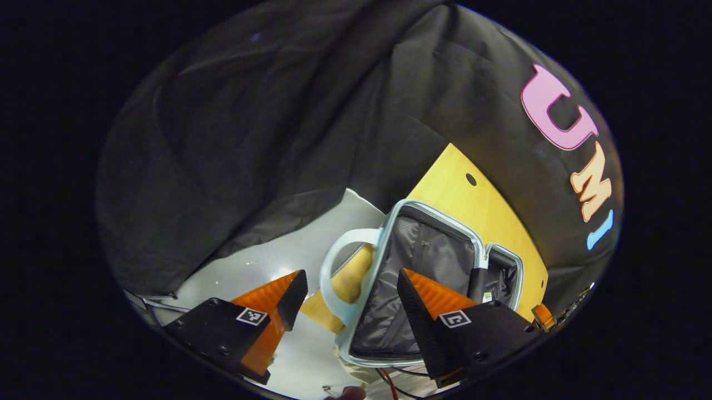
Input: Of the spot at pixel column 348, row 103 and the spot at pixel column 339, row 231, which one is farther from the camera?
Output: spot at pixel column 339, row 231
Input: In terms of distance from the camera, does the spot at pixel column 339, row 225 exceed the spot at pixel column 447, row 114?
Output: yes
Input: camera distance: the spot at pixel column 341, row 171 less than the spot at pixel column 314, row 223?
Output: yes
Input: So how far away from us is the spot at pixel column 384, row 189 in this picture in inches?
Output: 42.5
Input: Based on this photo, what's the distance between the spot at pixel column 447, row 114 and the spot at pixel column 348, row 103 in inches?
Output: 14.6
